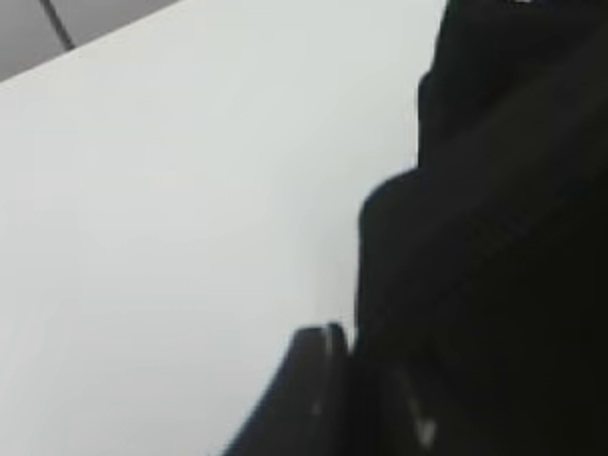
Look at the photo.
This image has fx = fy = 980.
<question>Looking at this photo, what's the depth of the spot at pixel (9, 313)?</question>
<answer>approx. 41.9 centimeters</answer>
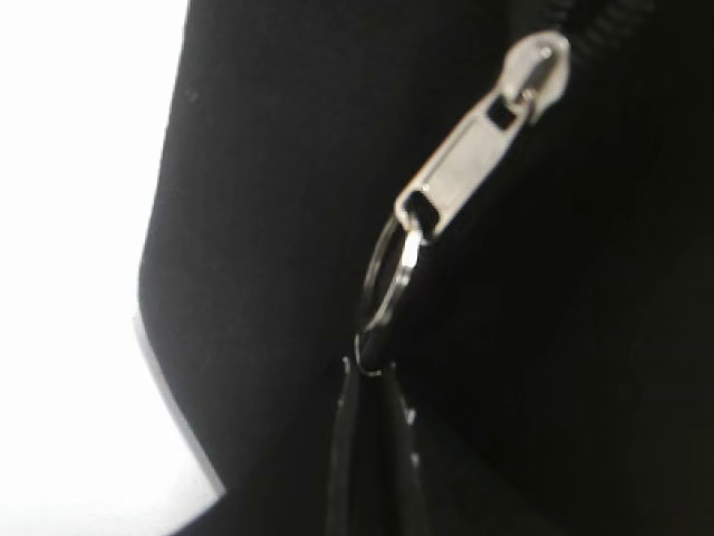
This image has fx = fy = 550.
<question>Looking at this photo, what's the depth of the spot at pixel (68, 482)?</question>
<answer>approx. 14.7 centimeters</answer>
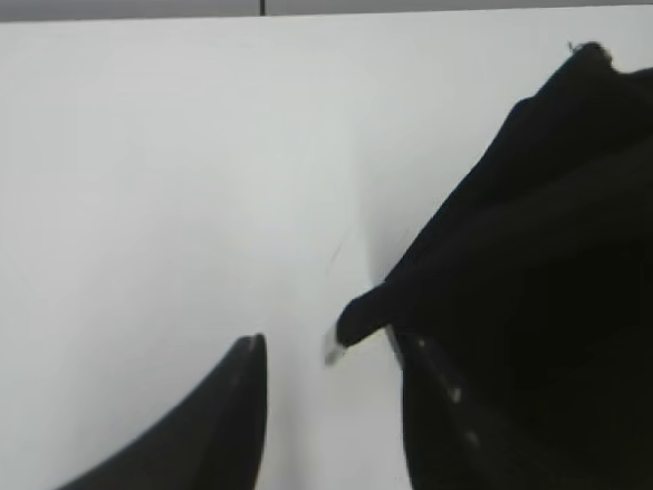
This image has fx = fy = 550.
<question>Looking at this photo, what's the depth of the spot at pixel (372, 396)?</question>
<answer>approx. 29.7 centimeters</answer>
